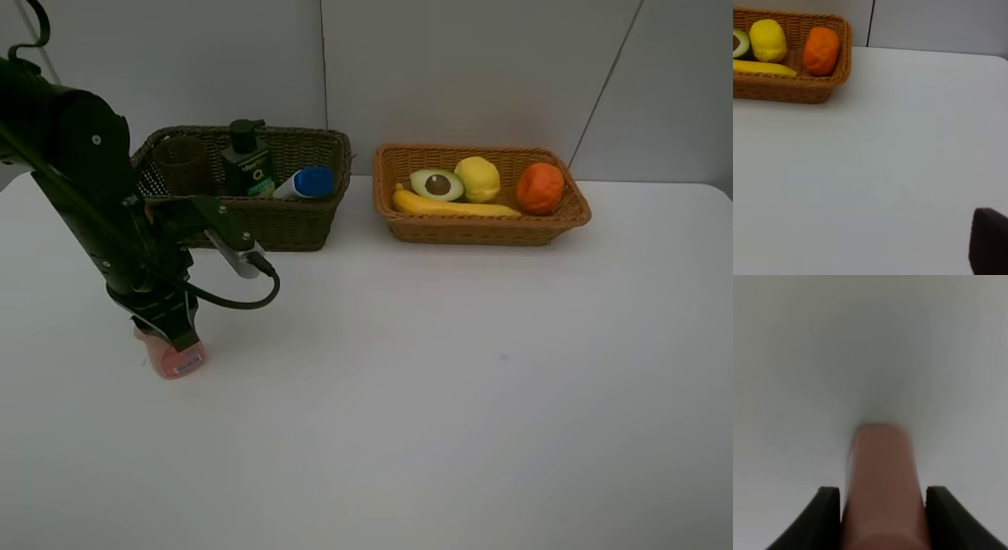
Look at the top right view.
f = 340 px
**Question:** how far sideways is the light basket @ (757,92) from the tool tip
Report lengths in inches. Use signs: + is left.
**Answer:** +4.2

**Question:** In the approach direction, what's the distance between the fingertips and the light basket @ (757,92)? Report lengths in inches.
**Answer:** 16.6

